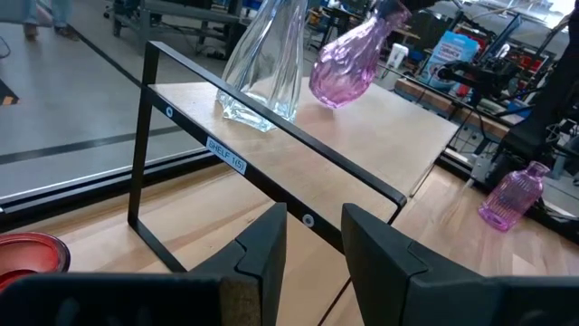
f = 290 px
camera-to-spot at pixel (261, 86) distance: 21.2 centimetres.
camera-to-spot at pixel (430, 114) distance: 45.7 centimetres.
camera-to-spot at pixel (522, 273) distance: 43.8 centimetres.
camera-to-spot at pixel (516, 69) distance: 156.6 centimetres.
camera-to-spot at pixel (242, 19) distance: 344.0 centimetres.
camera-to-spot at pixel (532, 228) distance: 58.6 centimetres.
